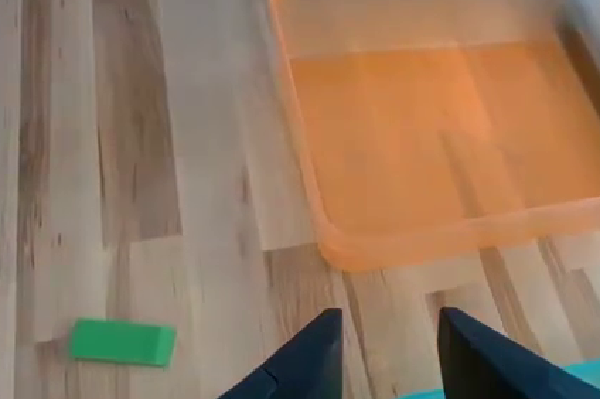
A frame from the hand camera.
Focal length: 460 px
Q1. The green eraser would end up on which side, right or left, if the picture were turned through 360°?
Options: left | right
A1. left

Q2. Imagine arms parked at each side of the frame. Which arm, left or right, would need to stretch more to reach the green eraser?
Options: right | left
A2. right

